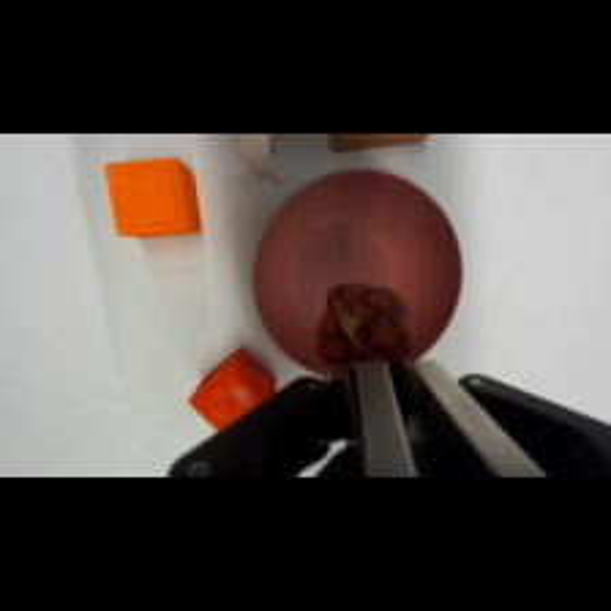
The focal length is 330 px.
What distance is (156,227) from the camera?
26.6 cm

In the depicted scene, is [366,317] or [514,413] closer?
[514,413]

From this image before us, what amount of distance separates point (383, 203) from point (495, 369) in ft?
0.730

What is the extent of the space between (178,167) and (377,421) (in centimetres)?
25.3

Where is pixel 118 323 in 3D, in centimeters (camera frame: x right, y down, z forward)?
(-18.4, 1.3, 32.2)

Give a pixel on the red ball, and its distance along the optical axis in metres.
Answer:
(361, 325), 0.130 metres

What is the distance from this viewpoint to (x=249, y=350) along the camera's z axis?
33.6 cm

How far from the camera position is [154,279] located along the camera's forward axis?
1.044 feet

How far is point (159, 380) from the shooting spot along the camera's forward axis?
334 mm

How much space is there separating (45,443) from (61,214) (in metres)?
0.229

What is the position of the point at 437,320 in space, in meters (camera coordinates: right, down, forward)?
(0.115, 0.010, 0.288)

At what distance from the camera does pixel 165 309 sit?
0.323 metres

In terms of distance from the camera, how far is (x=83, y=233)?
1.006ft

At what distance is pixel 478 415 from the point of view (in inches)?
3.41

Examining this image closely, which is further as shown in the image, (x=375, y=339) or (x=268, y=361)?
(x=268, y=361)

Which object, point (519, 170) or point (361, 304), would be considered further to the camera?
point (519, 170)

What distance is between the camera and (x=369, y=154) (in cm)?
31.5

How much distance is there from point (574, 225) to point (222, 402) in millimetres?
394
